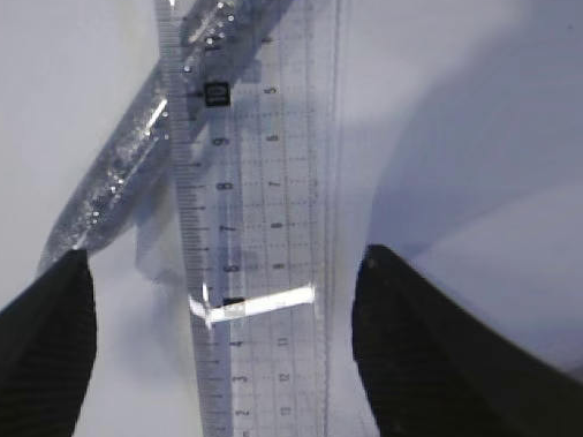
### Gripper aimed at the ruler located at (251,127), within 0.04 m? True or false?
true

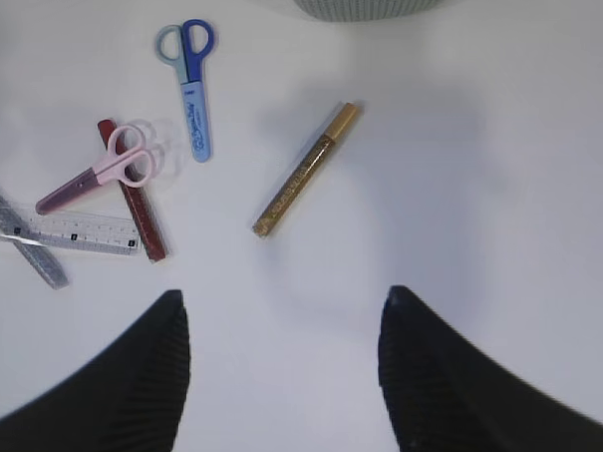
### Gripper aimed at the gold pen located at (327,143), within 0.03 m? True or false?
false

